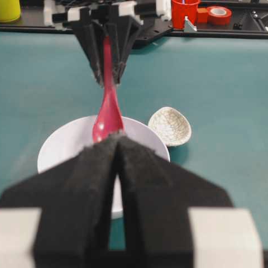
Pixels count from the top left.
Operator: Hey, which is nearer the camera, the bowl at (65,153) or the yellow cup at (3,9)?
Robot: The bowl
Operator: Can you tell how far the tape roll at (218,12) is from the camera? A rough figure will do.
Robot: 0.85 meters
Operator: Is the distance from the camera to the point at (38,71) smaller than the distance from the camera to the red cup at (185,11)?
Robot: Yes
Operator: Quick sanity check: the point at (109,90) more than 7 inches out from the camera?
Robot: Yes
